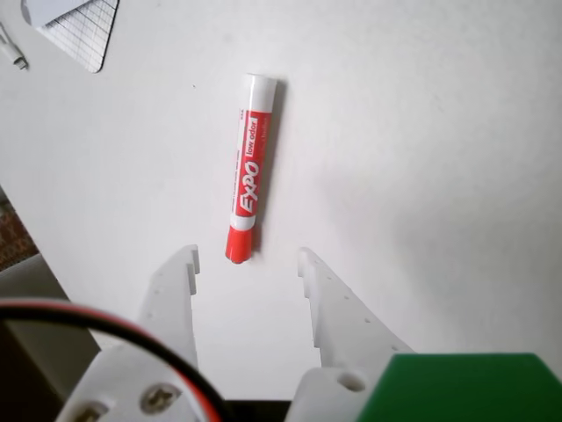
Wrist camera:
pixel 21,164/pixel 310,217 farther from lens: pixel 21,164
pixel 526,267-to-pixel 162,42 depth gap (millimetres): 31
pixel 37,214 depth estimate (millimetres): 316
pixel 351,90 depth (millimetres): 164
